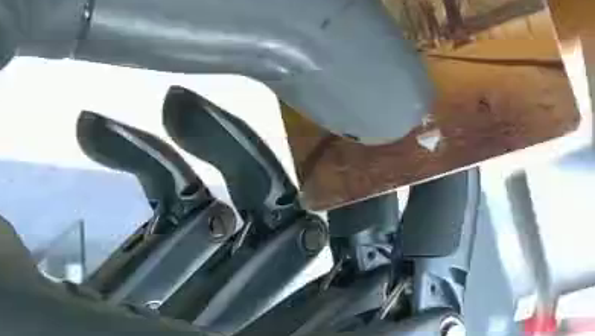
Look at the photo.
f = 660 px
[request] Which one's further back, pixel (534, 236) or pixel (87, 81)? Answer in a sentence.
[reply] Ranking pixel (534, 236) and pixel (87, 81) by depth, the farther comes out as pixel (534, 236).
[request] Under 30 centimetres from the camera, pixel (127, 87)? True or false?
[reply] false
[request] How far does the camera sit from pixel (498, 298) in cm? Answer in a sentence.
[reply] Along the camera's viewing axis, pixel (498, 298) is 154 centimetres out.
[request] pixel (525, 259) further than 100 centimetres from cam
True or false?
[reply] true
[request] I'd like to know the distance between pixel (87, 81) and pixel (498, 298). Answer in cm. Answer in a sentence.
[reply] The vector from pixel (87, 81) to pixel (498, 298) has a length of 131 centimetres.
